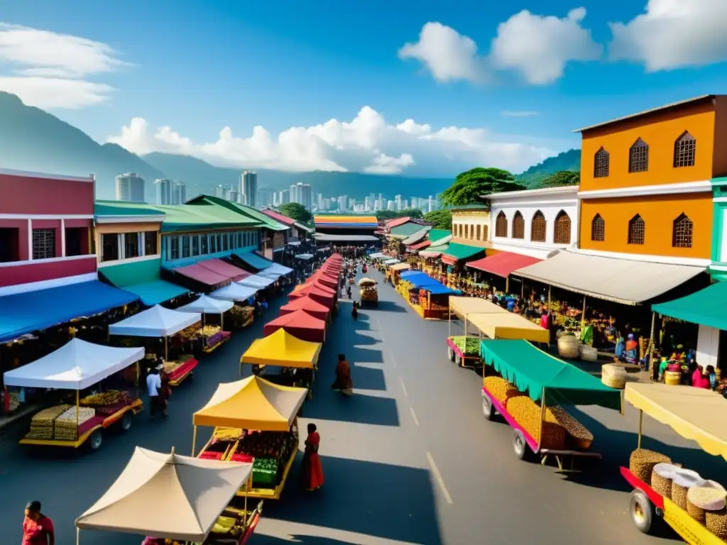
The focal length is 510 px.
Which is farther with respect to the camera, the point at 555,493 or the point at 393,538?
the point at 555,493

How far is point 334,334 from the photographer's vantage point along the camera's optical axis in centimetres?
2369

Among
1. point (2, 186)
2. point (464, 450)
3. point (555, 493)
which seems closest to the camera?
point (555, 493)

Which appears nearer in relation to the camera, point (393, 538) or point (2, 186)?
point (393, 538)

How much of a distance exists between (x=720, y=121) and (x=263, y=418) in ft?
58.3

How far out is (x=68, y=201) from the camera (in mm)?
17156

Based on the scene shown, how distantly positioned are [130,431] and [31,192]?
853 centimetres

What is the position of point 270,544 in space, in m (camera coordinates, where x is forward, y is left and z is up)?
(7.83, 1.42, -4.16)

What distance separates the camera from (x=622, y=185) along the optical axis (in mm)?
21781

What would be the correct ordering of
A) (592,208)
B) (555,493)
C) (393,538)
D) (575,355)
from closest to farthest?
(393,538), (555,493), (575,355), (592,208)

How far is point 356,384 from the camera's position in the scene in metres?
16.1

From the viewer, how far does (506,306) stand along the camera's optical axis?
28281 mm

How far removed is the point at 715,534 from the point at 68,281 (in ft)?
59.7

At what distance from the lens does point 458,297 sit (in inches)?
851

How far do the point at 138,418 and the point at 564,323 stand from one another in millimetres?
18026

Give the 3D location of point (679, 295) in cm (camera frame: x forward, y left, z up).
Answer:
(1722, -1061, -78)

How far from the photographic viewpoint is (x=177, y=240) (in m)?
26.0

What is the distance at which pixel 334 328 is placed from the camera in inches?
994

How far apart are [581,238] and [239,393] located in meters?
20.6

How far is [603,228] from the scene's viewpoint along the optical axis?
77.0 feet

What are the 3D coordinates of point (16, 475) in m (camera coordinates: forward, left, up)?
(9.71, 6.57, -3.86)

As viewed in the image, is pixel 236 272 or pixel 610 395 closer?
pixel 610 395

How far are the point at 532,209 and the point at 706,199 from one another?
43.2ft
